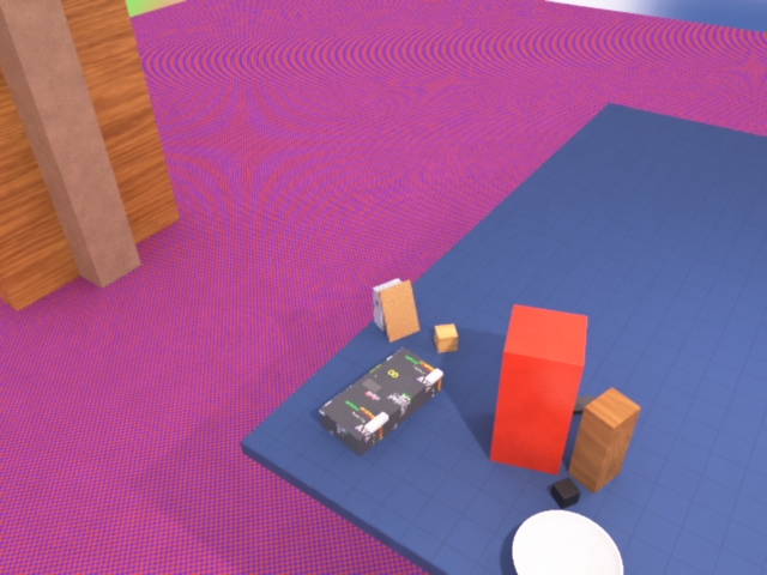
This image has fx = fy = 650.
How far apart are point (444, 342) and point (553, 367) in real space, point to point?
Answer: 32 centimeters
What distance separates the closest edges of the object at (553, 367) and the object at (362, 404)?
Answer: 10 centimeters
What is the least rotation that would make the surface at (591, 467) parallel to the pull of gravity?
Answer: 0°
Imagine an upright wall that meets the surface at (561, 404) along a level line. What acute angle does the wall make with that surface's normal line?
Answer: 90°
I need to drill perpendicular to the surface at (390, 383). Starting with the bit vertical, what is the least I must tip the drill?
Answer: 0°
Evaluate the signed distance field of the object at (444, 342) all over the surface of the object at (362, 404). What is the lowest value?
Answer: 6 centimeters
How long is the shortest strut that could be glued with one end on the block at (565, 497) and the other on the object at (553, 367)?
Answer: 2 centimeters
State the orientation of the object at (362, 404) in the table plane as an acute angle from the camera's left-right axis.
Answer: 46°
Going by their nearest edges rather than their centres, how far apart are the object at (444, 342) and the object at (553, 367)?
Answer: 15 centimeters
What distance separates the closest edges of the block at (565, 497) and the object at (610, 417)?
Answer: 2 centimeters
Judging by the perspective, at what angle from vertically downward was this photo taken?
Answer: 52°
